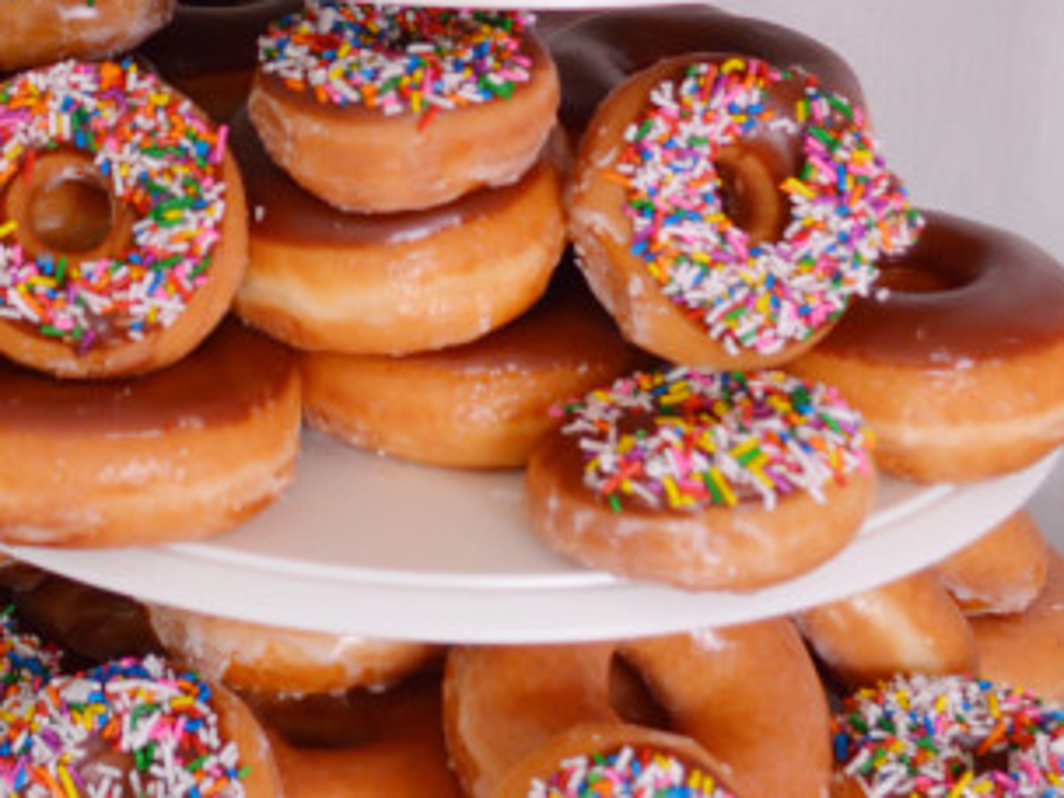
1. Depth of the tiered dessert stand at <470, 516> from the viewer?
about 32 inches
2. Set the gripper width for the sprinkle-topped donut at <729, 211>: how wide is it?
about 3 inches
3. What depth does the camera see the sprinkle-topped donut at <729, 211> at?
about 33 inches
